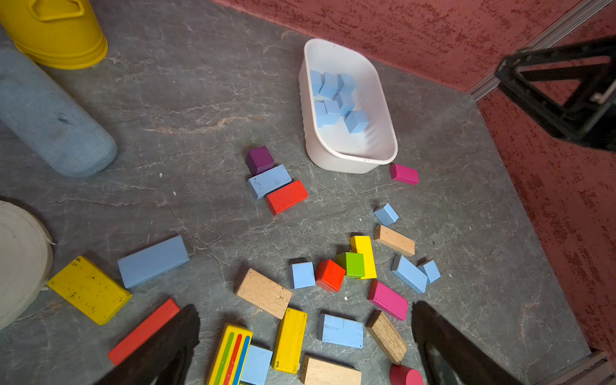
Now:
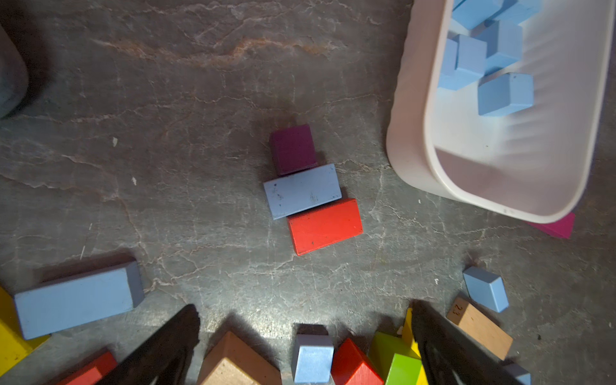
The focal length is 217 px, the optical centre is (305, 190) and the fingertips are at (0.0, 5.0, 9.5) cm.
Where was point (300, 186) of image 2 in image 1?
[268, 177]
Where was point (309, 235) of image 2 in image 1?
[280, 201]
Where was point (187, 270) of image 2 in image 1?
[213, 238]
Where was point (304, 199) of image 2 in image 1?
[272, 183]
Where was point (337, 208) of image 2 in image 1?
[291, 185]
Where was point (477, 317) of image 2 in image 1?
[388, 231]
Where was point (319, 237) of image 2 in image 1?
[285, 201]
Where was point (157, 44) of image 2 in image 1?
[177, 126]
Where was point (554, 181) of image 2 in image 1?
[388, 148]
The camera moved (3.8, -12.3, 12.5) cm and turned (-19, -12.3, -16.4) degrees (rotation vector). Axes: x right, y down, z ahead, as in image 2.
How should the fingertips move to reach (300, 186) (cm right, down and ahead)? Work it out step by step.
Match in image 1: (268, 177)
Lens distortion: small
Without the rotation = (268, 177) rotated by (19, 12.3, 16.4) degrees = (330, 98)
Disparity in y = 98 - 186 = -88 px
Pixels from centre = 98 - 190 = -92 px
Depth = (focal length * move down - pixels from centre * move ahead) / disparity = (217 * (-12.3) - (-92) * 12.5) / (-88) = (-2669.1 - (-1150)) / (-88) = -1519.1 / (-88) = 17.3 cm
Right of the camera = (x - centre x) * depth / focal length = (300 - 305) * 17.3 / 217 = -0.4 cm
Down from the camera = (y - centre y) * depth / focal length = (186 - 190) * 17.3 / 217 = -0.3 cm
From the fingertips = (right, down, depth) - fingertips = (-0.4, -0.3, 17.3) - (0.0, 5.0, 9.5) = (-0.4, -5.3, 7.8) cm
Would closing now pinch that exact spot? no
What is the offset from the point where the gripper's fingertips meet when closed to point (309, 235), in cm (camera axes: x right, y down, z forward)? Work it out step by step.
Match in image 1: (280, 201)
Lens distortion: small
Without the rotation = (280, 201) rotated by (19, 12.3, 16.4) degrees = (335, 127)
Disparity in y = 127 - 235 = -108 px
Pixels from centre = 127 - 190 = -63 px
Depth = (focal length * move down - pixels from centre * move ahead) / disparity = (217 * (-12.3) - (-63) * 12.5) / (-108) = (-2669.1 - (-787.5)) / (-108) = -1881.6 / (-108) = 17.4 cm
Right of the camera ≈ 0.3 cm
Down from the camera ≈ 3.4 cm
From the fingertips = (right, down, depth) - fingertips = (0.3, 3.4, 17.4) - (0.0, 5.0, 9.5) = (0.3, -1.6, 7.9) cm
Would closing now pinch that exact spot? no
